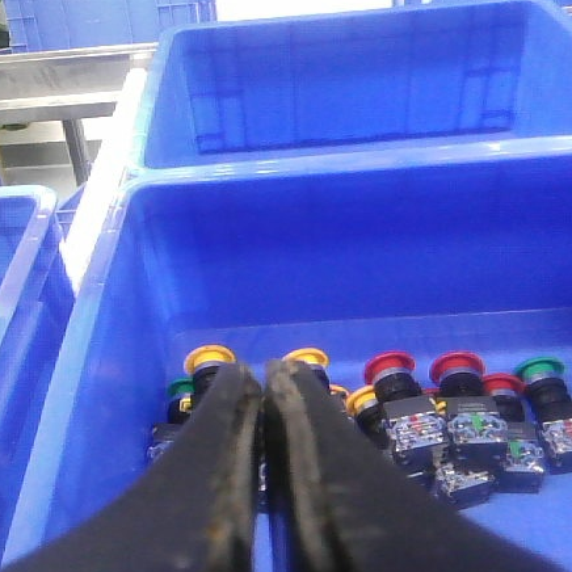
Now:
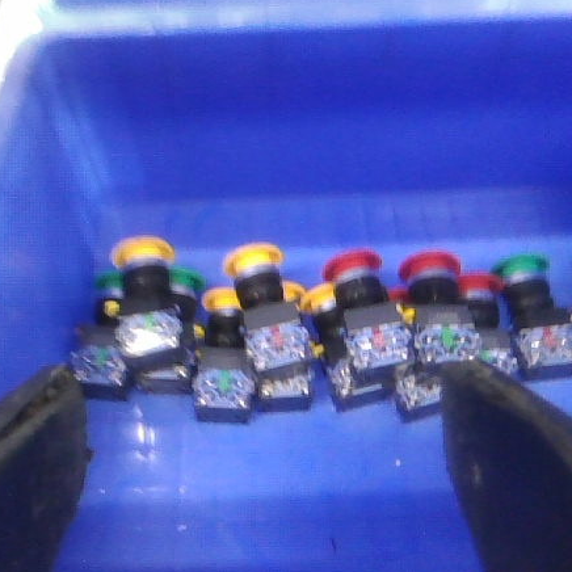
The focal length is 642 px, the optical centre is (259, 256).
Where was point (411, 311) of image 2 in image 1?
[443, 403]
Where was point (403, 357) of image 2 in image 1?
[439, 440]
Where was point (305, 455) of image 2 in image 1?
hidden
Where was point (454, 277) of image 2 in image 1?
[479, 375]
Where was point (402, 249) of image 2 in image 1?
[432, 358]
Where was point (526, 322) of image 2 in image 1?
[548, 416]
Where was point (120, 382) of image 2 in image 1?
hidden
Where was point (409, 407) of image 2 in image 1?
[450, 493]
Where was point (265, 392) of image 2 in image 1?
hidden
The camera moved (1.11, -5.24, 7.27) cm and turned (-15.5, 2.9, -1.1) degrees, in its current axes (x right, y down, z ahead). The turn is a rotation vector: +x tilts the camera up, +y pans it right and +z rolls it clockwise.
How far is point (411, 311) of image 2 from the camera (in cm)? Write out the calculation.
Same point in image 1: (443, 403)
Lens distortion: small
With the camera's turn undone = (443, 403) rotated by (15.5, -2.9, 1.1) degrees = (403, 229)
Disparity in y = 229 − 311 = -82 px
Pixels from centre = 229 − 256 = -27 px
Depth = (focal length × move down − pixels from centre × move ahead) ÷ disparity = (642 × (-5.24) − (-27) × 7.27) ÷ (-82) = (-3364.08 − (-196.29)) ÷ (-82) = -3167.79 ÷ (-82) = 38.6 cm
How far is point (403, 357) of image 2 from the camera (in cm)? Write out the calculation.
Same point in image 1: (439, 440)
Lens distortion: small
With the camera's turn undone = (439, 440) rotated by (15.5, -2.9, 1.1) degrees = (396, 263)
Disparity in y = 263 − 357 = -94 px
Pixels from centre = 263 − 256 = 7 px
Depth = (focal length × move down − pixels from centre × move ahead) ÷ disparity = (642 × (-5.24) − 7 × 7.27) ÷ (-94) = (-3364.08 − 50.89) ÷ (-94) = -3414.97 ÷ (-94) = 36.3 cm
